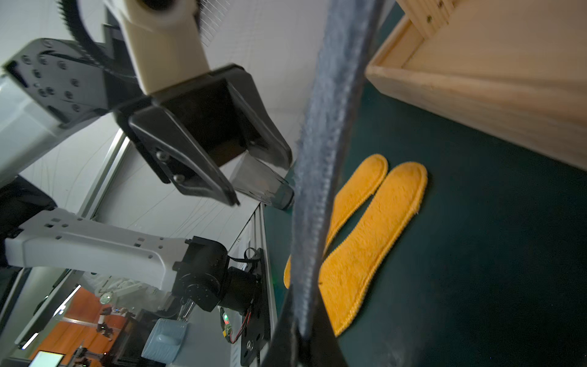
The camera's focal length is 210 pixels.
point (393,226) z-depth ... 21.7 cm
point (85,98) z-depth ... 19.7 cm
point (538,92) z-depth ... 13.4 cm
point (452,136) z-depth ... 22.2 cm
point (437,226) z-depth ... 18.8 cm
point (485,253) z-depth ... 15.1 cm
